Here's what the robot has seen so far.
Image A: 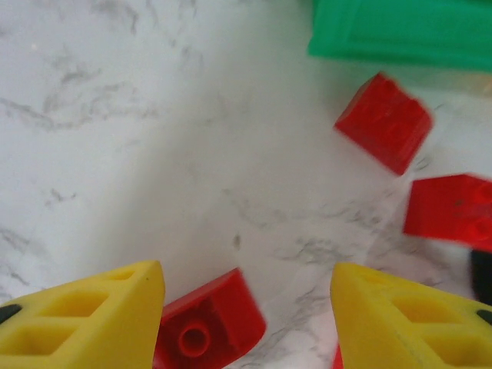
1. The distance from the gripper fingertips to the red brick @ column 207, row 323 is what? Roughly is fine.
2 inches
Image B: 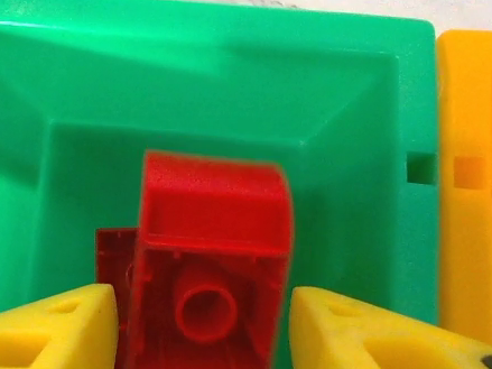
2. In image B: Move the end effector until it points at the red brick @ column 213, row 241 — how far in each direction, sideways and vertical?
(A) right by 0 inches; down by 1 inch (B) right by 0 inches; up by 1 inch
(B)
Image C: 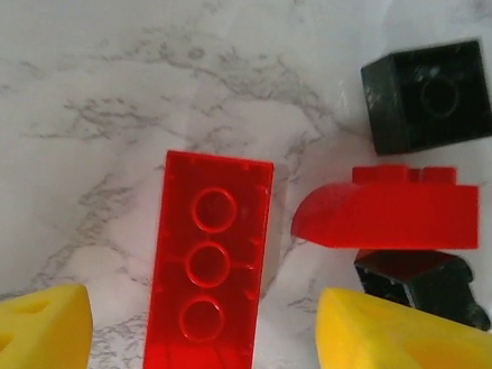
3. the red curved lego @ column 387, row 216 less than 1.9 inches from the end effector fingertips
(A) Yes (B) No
(B)
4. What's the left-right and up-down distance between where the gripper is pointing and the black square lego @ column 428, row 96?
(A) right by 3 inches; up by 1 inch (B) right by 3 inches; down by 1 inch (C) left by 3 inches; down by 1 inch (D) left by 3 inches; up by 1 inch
(A)
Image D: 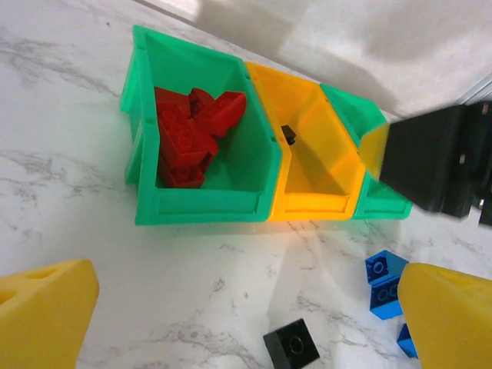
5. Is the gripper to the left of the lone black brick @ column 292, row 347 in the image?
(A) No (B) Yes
(B)
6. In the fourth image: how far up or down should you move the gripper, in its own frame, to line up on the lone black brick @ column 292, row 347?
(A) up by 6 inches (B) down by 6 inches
(B)
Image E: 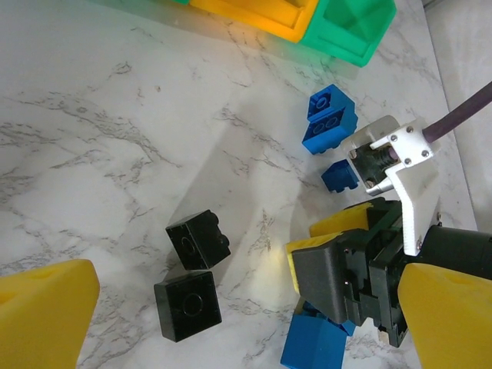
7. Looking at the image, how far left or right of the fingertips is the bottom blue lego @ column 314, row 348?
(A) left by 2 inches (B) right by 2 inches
(B)
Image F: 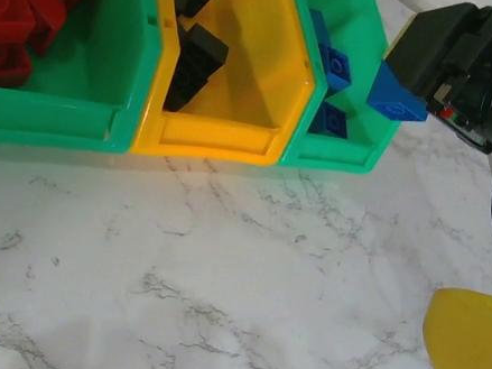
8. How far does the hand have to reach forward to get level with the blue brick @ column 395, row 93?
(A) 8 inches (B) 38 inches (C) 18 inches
(A)
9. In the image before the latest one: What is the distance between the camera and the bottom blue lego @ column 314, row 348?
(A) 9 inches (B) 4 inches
(A)
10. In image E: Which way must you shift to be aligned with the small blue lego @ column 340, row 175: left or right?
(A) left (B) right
(B)
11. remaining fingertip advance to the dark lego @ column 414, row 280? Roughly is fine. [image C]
1 inch
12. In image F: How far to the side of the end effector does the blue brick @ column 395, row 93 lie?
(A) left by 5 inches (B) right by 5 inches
(B)
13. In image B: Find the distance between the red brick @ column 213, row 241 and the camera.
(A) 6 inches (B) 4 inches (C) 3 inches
(C)
